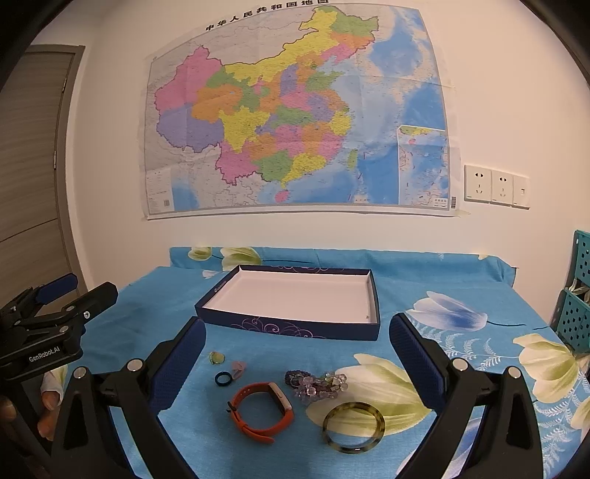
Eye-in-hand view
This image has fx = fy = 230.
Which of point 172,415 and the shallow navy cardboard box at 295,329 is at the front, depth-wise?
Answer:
point 172,415
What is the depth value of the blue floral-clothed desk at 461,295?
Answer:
about 14.4 inches
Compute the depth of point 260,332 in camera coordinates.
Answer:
about 13.0 inches
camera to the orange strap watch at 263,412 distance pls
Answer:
about 7.7 inches
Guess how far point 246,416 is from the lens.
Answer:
about 7.5 inches
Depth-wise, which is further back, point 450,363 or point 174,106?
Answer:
point 174,106
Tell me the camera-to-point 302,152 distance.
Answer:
about 19.2 inches
